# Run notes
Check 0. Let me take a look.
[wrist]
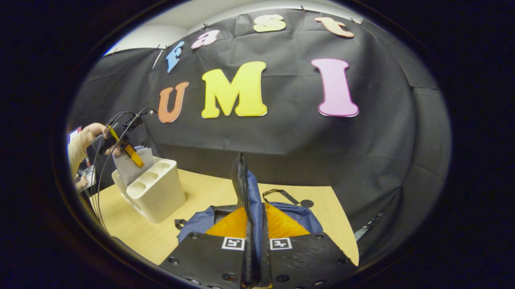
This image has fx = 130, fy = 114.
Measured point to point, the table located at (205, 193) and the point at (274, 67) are 0.71 m apart.
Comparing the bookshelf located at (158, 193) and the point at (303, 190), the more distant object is the point at (303, 190).
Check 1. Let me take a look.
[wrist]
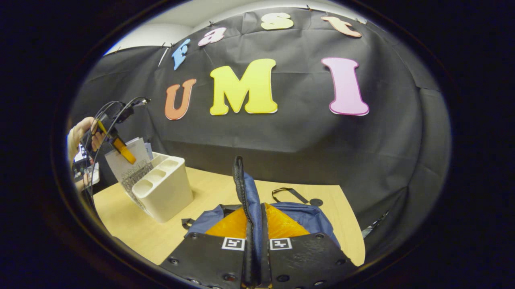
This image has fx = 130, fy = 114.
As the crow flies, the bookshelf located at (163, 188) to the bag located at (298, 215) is 0.41 m.
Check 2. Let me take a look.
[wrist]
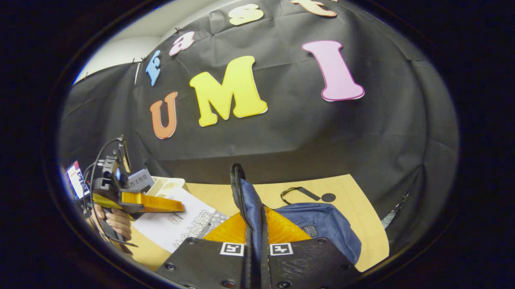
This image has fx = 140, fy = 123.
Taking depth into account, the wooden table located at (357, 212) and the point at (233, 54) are 0.86 m apart.
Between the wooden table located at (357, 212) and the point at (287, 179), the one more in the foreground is the wooden table located at (357, 212).
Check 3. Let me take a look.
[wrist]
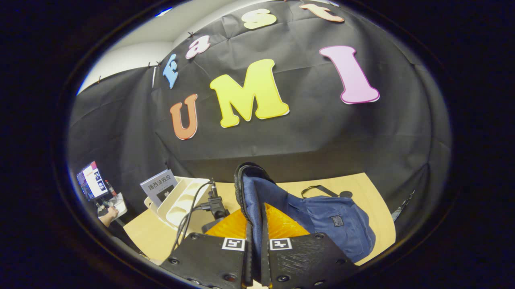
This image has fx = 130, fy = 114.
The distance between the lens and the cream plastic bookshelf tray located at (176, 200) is 0.35 m.
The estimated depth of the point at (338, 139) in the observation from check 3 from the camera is 0.43 m.
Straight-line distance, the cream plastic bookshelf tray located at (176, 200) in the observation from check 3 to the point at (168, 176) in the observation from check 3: 0.14 m.
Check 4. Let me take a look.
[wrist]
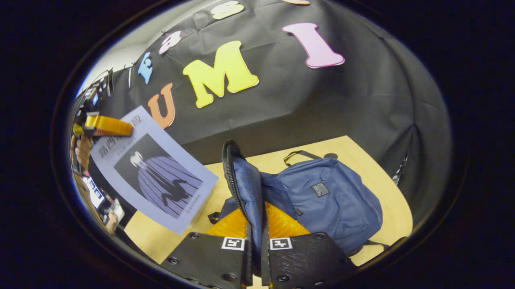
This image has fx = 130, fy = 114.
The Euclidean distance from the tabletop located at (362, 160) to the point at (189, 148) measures 0.86 m.
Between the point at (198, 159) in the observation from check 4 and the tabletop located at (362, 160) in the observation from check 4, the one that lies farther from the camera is the point at (198, 159) in the observation from check 4.
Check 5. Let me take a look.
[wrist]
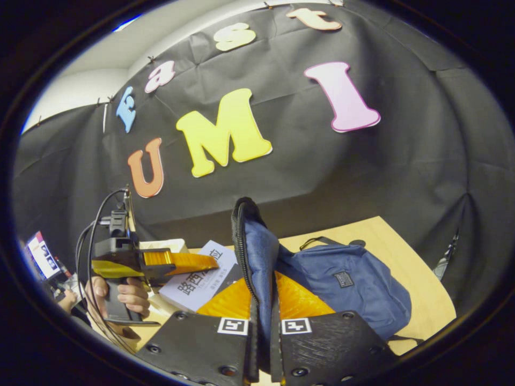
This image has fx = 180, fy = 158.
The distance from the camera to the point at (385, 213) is 0.51 m.
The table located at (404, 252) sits 0.32 m from the camera.
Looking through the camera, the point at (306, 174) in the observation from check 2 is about 0.54 m away.
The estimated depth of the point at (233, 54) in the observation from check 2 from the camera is 0.48 m.
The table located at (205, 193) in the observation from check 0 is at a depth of 0.50 m.
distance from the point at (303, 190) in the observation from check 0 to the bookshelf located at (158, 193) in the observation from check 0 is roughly 0.57 m
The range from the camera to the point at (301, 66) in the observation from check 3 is 0.40 m.
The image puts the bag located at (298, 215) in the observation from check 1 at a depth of 0.31 m.
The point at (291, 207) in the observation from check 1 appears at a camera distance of 0.33 m.
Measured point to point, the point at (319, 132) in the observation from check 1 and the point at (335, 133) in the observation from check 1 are 0.07 m apart.
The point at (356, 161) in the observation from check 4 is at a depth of 0.36 m.
